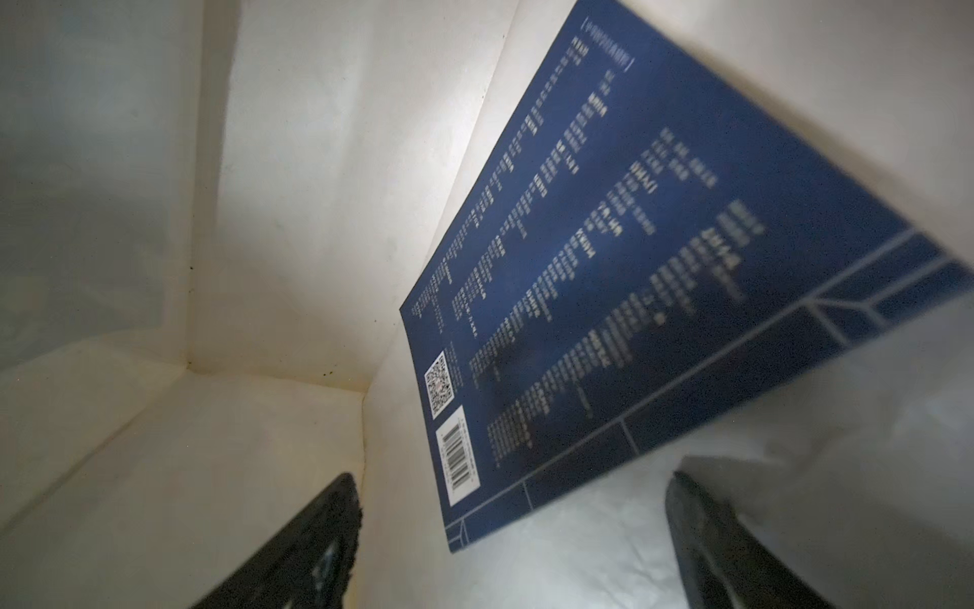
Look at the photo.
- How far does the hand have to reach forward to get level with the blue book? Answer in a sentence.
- Along where the gripper points, the separation between its tips and the blue book is 3.3 centimeters.
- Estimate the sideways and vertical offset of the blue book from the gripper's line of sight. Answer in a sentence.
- To face the blue book head-on, the hand should translate 4.6 centimeters to the right and 5.1 centimeters up.
